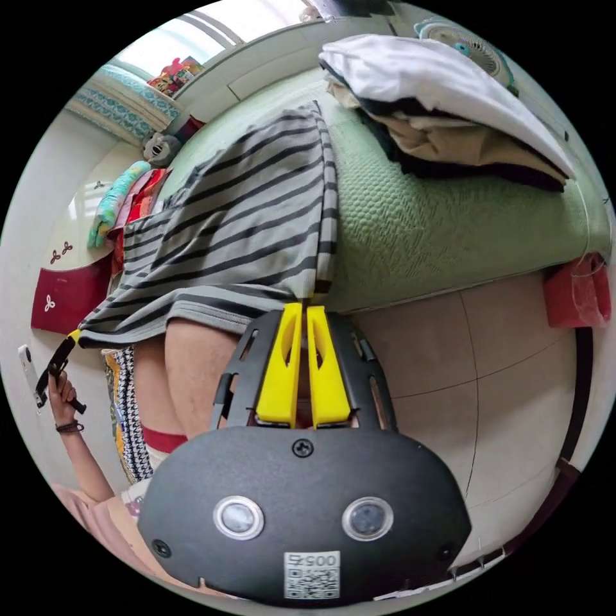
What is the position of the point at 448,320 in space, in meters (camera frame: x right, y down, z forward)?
(0.527, 0.038, 0.564)

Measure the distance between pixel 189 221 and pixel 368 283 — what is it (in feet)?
1.050

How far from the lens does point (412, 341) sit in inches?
23.94

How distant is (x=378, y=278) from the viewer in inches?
8.74

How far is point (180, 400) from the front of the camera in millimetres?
178

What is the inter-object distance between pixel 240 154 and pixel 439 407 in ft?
3.018

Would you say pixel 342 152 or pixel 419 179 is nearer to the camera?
pixel 419 179

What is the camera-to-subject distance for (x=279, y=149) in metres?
0.209

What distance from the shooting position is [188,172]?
507 mm

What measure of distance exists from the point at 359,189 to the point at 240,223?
0.170 meters

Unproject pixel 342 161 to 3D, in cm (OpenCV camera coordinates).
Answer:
(4.6, -21.0, 20.0)

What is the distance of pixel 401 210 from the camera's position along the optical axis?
0.171 m

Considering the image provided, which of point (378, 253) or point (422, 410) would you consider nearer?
point (378, 253)

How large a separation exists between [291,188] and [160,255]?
282 mm

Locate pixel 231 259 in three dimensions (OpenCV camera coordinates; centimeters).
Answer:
(-11.2, -7.3, 23.8)

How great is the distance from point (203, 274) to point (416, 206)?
1.048 feet

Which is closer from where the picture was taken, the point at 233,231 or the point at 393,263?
the point at 393,263

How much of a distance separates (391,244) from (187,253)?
31.9cm

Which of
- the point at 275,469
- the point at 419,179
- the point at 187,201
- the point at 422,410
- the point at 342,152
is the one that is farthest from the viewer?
the point at 422,410

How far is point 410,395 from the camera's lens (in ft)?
1.877

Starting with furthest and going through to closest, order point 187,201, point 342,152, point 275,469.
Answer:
point 187,201, point 342,152, point 275,469

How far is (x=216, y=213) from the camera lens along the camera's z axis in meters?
0.256

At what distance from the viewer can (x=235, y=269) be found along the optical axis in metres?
0.233
